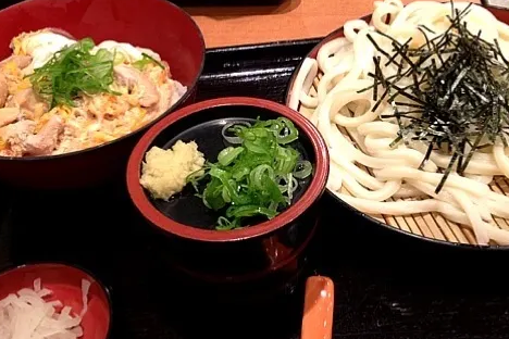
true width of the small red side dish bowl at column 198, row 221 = 3.8 inches
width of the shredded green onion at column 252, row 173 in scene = 2.3 inches
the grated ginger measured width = 1.3 inches
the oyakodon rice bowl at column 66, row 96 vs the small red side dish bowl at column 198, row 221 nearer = the small red side dish bowl
